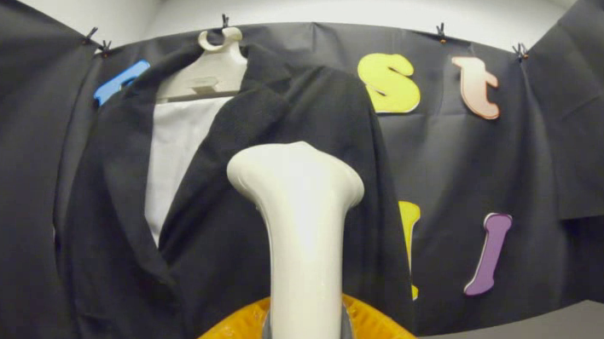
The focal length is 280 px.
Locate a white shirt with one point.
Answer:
(175,149)

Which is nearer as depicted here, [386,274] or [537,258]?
[386,274]

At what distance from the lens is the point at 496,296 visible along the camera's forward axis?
62.8cm

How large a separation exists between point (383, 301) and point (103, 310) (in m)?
0.330

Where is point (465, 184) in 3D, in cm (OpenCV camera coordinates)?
(47.8, 4.3, 70.4)

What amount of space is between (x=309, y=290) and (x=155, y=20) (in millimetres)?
2109

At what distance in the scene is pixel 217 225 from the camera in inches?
9.84

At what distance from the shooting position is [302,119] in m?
0.295

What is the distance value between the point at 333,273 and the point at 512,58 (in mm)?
1255

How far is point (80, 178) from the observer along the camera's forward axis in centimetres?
28.1

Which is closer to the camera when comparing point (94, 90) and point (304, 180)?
point (304, 180)

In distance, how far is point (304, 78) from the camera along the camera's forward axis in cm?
32.5

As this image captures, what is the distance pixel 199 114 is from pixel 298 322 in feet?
0.926

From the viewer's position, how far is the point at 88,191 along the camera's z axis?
0.269 metres

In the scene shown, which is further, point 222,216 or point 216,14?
point 216,14

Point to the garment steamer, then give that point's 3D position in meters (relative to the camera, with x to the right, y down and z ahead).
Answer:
[303, 285], at (0.000, 0.057, 0.107)

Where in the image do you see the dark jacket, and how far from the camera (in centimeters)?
(235, 217), 25.3 centimeters

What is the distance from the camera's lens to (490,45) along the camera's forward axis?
0.881 metres

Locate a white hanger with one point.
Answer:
(209, 72)

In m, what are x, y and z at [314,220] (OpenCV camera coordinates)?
(0.006, 0.027, 0.127)

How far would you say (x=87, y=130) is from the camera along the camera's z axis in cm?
75.0
